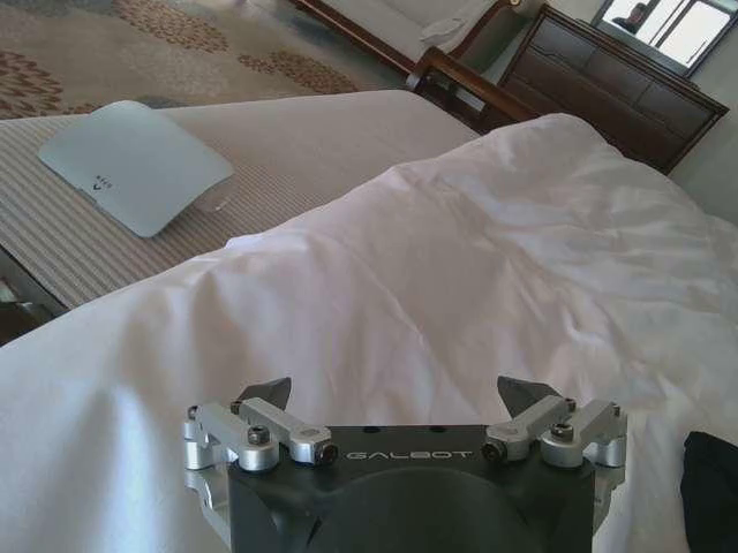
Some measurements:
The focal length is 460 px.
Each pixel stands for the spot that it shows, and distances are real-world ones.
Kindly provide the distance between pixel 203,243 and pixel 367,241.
About 297 millimetres

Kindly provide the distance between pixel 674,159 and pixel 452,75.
About 1678 millimetres

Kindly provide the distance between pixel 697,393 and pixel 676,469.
About 144 millimetres

